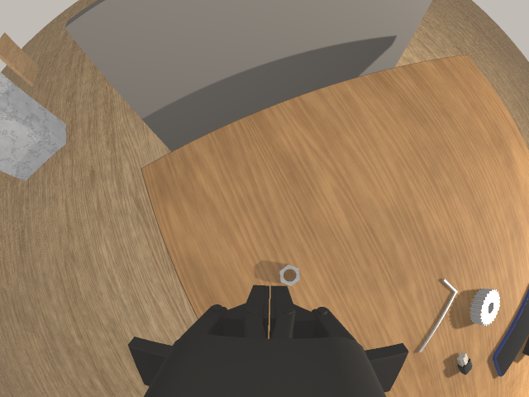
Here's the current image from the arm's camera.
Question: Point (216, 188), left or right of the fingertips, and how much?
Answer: left: 0.050 m

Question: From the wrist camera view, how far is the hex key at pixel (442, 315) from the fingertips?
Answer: around 0.205 m

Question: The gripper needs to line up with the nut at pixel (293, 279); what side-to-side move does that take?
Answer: right: 0.019 m

